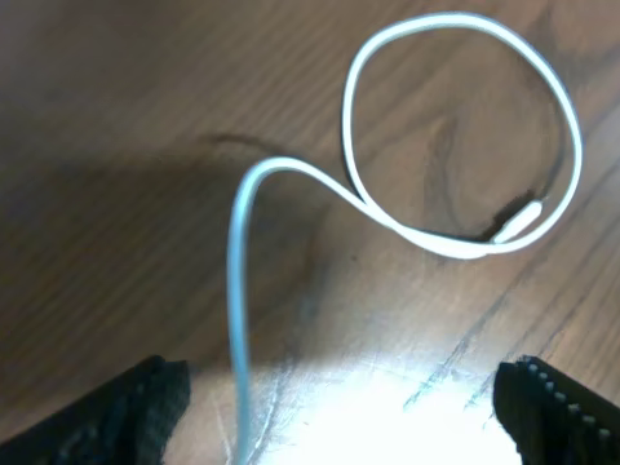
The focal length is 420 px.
[request] please estimate depth for point [314, 111]
Tell me briefly.
[reply] 16.8 centimeters or so.
[request] please estimate depth for point [479, 22]
Tell me briefly.
[reply] 18.1 centimeters or so.
[request] please estimate depth for point [590, 225]
Tell me briefly.
[reply] 17.7 centimeters or so.
[request] please estimate depth for point [413, 200]
Tell me briefly.
[reply] 16.9 centimeters or so.
[request] please estimate depth for point [129, 225]
Tell me briefly.
[reply] 15.5 centimeters or so.
[request] please estimate depth for point [299, 289]
Tell me briefly.
[reply] 15.9 centimeters or so.
[request] Looking at this photo, what's the depth of point [158, 222]? Tell me briefly.
[reply] Looks like 15.6 centimeters.
[request] How much distance lies between point [314, 111] and point [413, 200], point to point? Tell me briefly.
[reply] They're about 5.4 centimeters apart.
